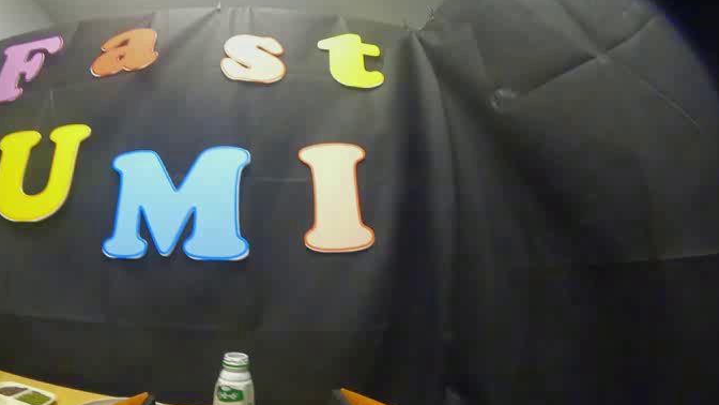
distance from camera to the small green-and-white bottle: 36 cm
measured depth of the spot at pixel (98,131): 70 cm
